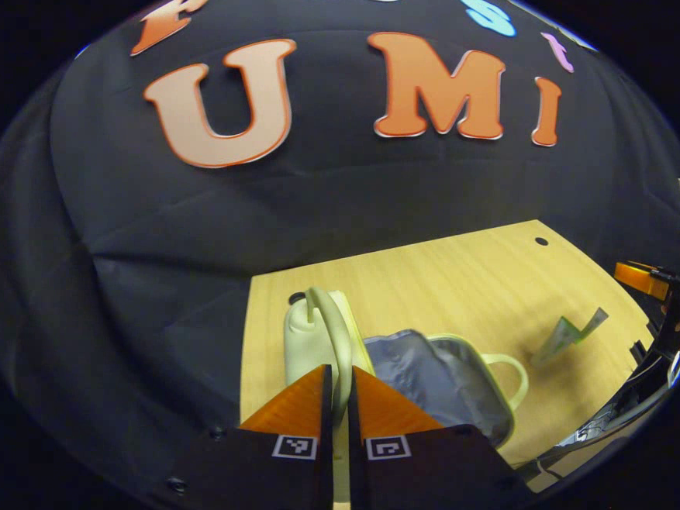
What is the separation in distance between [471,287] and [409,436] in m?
0.478

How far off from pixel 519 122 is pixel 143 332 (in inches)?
49.50

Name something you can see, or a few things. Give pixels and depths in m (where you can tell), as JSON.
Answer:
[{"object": "tabletop", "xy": [463, 274], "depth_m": 0.508}, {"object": "sachet", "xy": [567, 335]}, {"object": "suitcase lid", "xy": [316, 338]}, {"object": "open suitcase", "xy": [439, 376]}]

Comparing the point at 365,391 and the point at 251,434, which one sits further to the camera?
the point at 365,391

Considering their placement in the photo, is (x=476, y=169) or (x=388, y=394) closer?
(x=388, y=394)

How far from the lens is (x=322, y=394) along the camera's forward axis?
0.339 feet

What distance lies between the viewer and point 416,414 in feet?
0.270

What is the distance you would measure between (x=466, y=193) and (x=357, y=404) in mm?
656

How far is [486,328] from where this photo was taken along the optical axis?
1.239ft

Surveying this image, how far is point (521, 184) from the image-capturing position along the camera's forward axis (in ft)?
1.856

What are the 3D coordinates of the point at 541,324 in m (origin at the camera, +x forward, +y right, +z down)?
(0.345, 0.392, 0.147)

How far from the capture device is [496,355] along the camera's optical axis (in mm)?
324

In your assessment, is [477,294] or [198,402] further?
[198,402]

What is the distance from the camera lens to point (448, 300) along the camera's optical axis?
45.3cm

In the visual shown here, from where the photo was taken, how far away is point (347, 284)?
0.560 meters

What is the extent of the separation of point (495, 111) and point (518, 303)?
1.704ft

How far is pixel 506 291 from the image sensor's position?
17.24 inches

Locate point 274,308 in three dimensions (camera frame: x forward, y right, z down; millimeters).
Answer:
(529, -146, 134)
